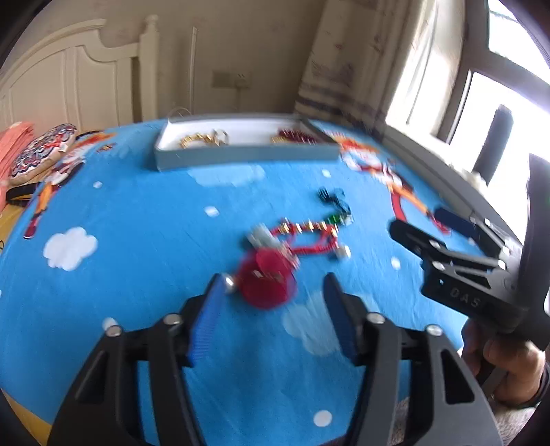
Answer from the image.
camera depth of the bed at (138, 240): 171 mm
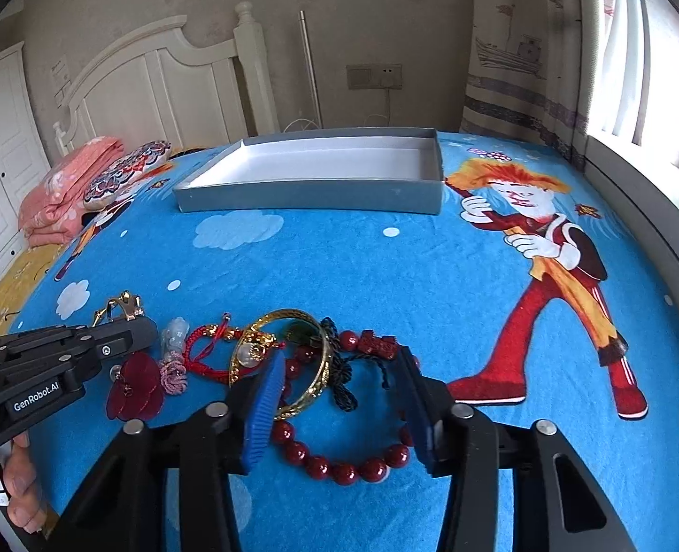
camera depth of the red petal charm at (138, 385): 124 mm
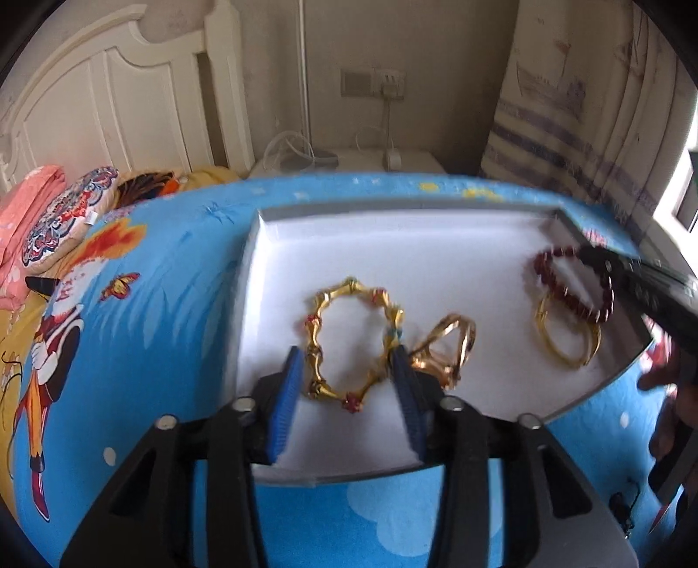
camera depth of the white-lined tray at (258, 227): 174 mm
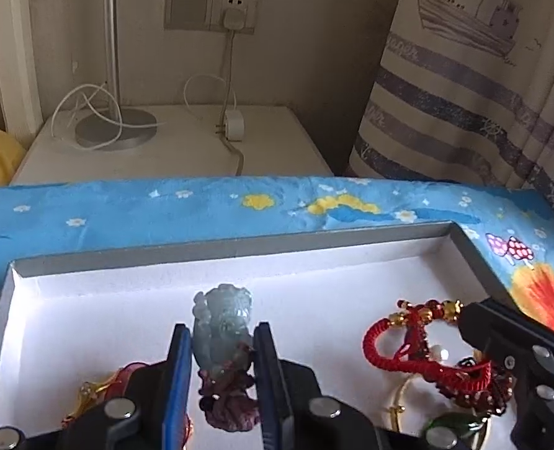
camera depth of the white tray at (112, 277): 190 mm
